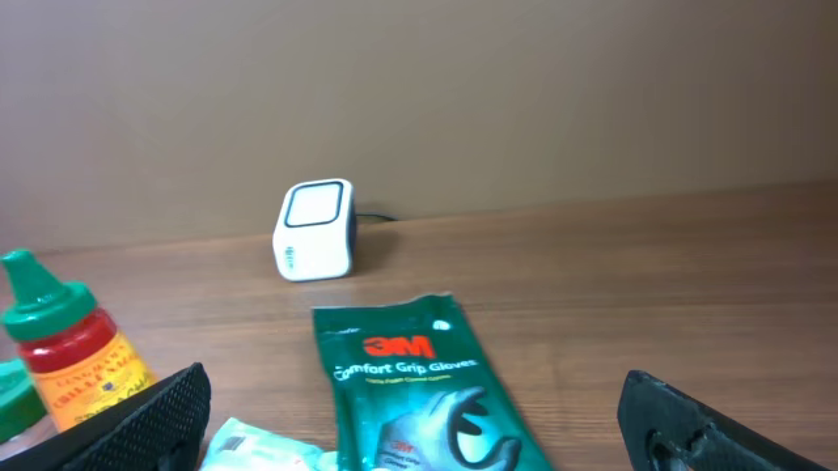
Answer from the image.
1. Compute the lateral displacement of the green cap at (54, 305) from the center of the fingertips. Use metres.
0.196 left
2. Would the gripper have to move left or right to meet the bottle at (88, 370)?
left
3. find the forward offset of the bottle at (88, 370) from the fingertips along the approach axis
Use metres. Digits only.
0.110
4. find the forward offset of the green cap at (54, 305) from the fingertips along the approach axis
Use metres. Digits only.
0.118
